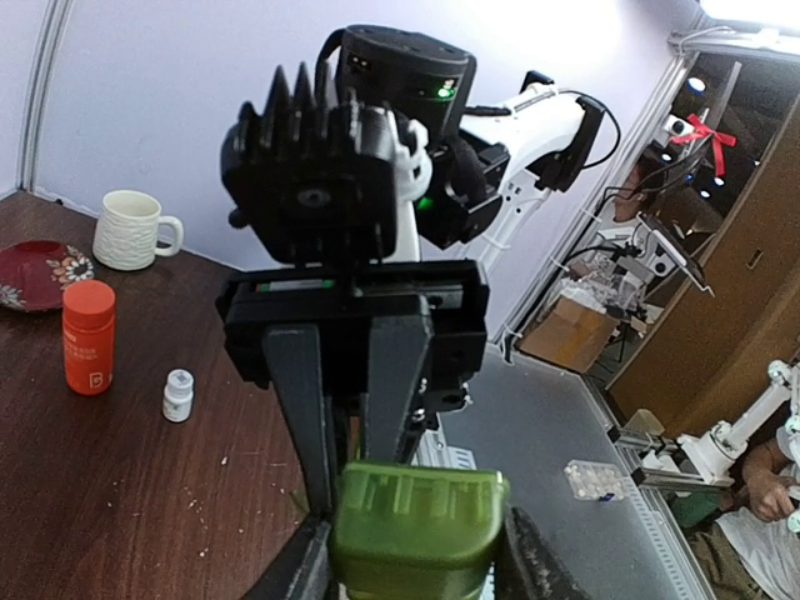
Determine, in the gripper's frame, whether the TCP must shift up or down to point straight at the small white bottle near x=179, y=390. Down.
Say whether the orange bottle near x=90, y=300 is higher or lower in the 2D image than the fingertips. Higher.
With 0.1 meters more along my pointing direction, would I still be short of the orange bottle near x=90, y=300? Yes.
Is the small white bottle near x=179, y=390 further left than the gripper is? Yes.
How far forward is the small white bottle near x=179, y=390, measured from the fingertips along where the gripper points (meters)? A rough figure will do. 0.23 meters.
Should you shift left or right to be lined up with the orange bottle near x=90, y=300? Left.
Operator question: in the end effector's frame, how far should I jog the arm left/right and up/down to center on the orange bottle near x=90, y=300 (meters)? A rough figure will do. 0.29 meters left; 0.03 meters down.
